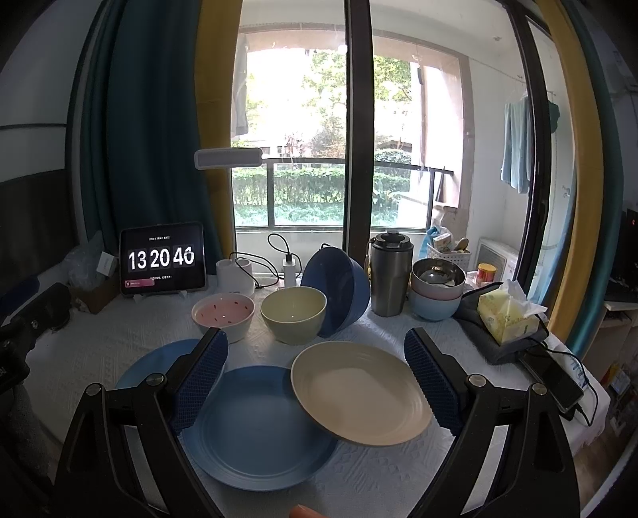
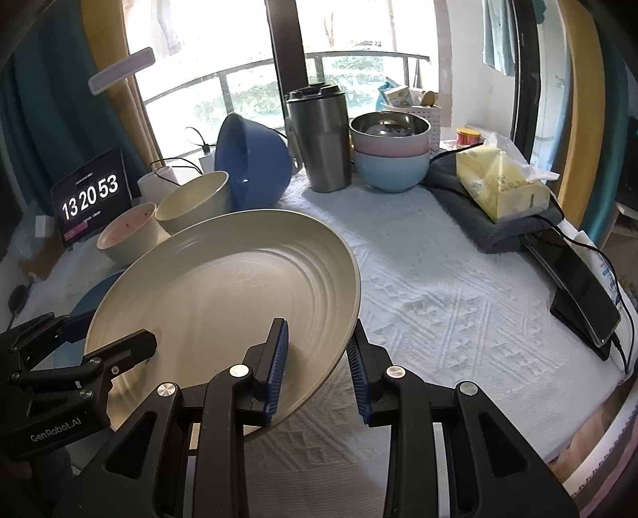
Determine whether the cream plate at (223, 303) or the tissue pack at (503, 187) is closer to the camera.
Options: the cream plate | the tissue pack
the cream plate
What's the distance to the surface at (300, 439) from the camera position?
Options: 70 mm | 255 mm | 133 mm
133 mm
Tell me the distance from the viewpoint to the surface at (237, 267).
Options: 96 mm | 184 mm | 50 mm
184 mm
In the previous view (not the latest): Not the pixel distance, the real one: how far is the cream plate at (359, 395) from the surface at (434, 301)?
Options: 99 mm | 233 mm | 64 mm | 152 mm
233 mm
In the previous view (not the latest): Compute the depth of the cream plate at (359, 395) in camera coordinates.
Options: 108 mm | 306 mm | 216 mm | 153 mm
306 mm
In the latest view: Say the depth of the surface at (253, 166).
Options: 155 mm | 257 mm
257 mm
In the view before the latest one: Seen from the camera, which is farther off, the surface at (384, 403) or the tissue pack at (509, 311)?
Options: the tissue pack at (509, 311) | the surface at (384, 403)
the tissue pack at (509, 311)
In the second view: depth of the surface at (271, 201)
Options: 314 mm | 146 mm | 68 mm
314 mm
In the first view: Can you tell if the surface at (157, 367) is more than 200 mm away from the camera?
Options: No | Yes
Yes
